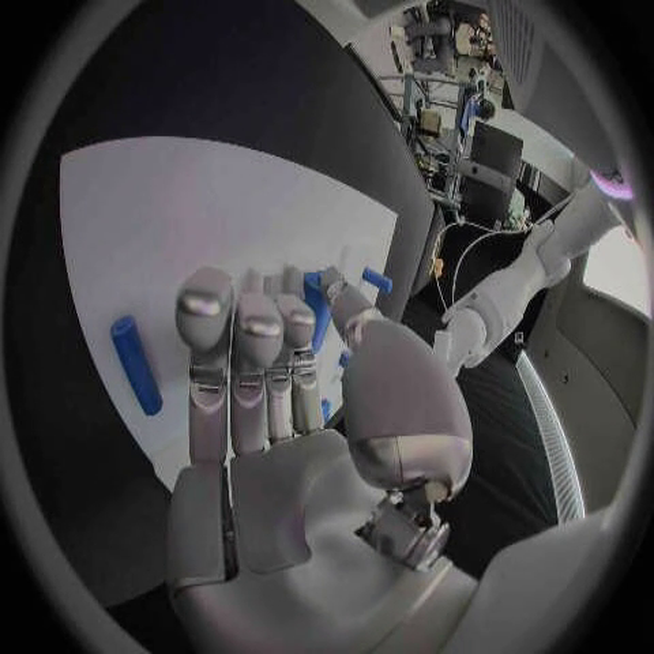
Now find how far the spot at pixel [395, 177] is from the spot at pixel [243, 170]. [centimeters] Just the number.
24.7
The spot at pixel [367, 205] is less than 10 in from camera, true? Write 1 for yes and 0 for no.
1
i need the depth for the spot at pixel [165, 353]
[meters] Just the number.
0.093
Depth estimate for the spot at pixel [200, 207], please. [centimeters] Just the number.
8.1
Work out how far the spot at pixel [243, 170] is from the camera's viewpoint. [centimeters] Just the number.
9.0
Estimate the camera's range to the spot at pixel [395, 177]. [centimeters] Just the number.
23.8
